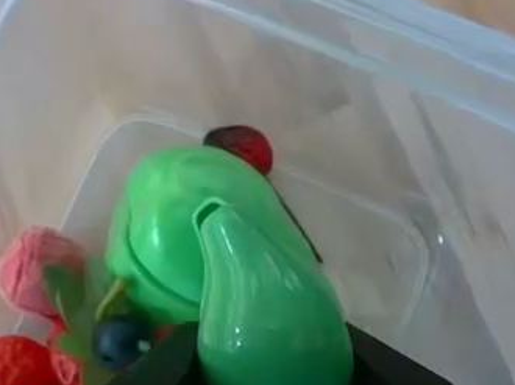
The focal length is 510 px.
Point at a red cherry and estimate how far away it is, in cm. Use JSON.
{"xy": [239, 139], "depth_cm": 15.5}
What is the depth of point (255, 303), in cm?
8.3
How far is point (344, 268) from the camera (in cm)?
16.8
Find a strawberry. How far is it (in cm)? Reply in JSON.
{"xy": [10, 367], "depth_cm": 14.0}
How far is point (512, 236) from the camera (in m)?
0.17
